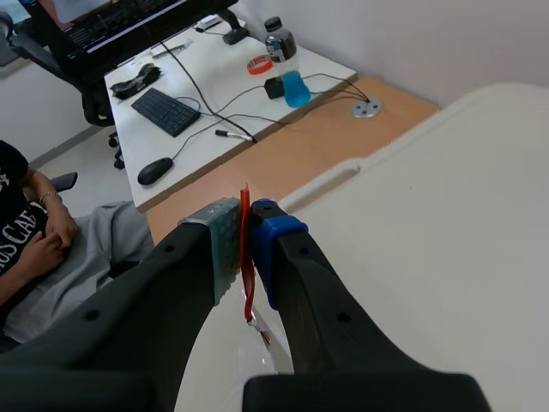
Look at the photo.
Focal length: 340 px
which nearer the spot at pixel (147,145) vs the thin orange handle seen at (246,258) = the thin orange handle seen at (246,258)
camera range to the spot at pixel (112,45) = 108.9 centimeters
lens-to-keyboard seen at (167,111) distance = 112.9 centimeters
the seated person seen at (34,249) camera range = 96.2 centimeters
the spot at pixel (432,87) depth value = 72.7 centimeters
distant one of the spot at pixel (430,171), the spot at pixel (70,196) = the spot at pixel (70,196)
the spot at pixel (99,45) depth (from camera) = 107.2 centimeters
measured depth of the spot at pixel (135,226) = 112.6 centimeters
